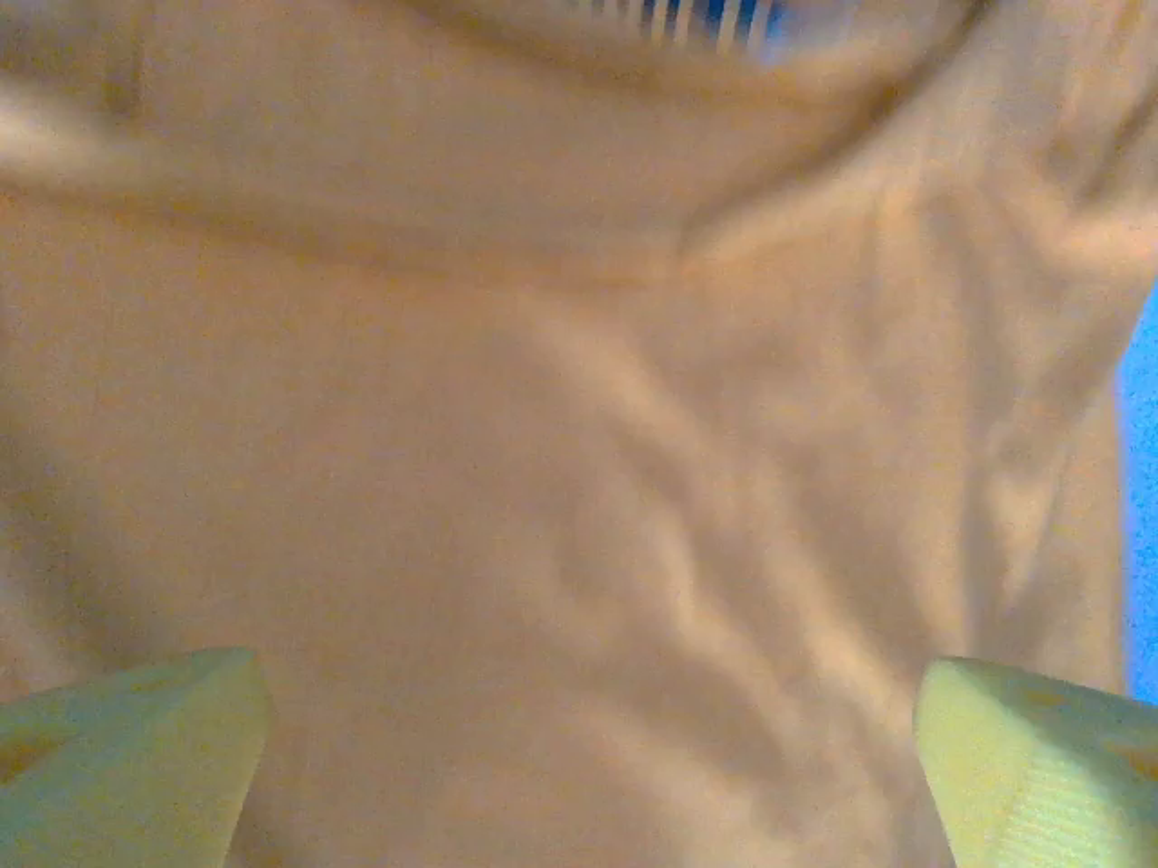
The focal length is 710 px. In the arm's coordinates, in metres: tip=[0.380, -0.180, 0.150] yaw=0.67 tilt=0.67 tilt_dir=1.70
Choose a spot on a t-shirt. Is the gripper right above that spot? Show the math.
T-shirt: pixel (597, 489)
Going straight down, the gripper lands at: (425, 576)
Offset right in the picture ≈ 0.058 m
Offset up in the picture ≈ 0.028 m
Picture right, in the arm's axes = (cos(yaw), sin(yaw)) = (cos(0.67), sin(0.67)) = (0.784, 0.621)
Picture up, in the arm's axes = (-sin(yaw), cos(yaw)) = (-0.621, 0.784)
Move = offset right × picture right + offset up × picture up = 0.058 × (0.784, 0.621) + 0.028 × (-0.621, 0.784) = (0.028, 0.058) m
New position = tip + move = (0.380, -0.180) + (0.028, 0.058) = (0.408, -0.122) m
Distance to move = √(0.028² + 0.058²) = 0.064 m
Lined up (within 0.02 m)? 0.064 ≥ 0.02, so no
